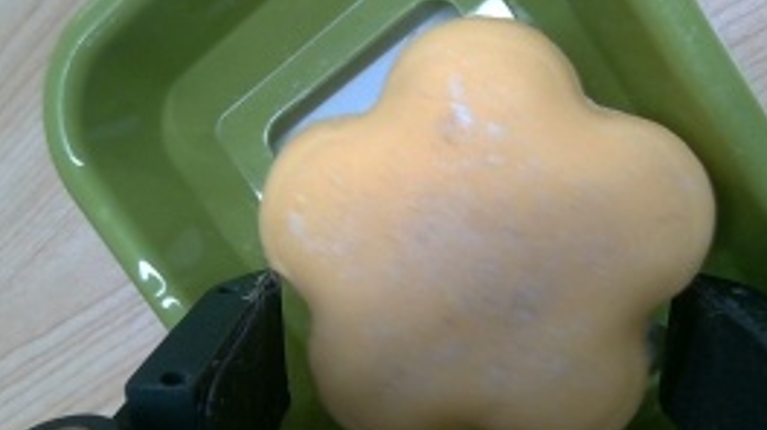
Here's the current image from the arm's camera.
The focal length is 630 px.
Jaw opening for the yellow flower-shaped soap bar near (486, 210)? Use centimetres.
5.1cm

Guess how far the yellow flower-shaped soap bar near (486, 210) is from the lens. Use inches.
2.8in

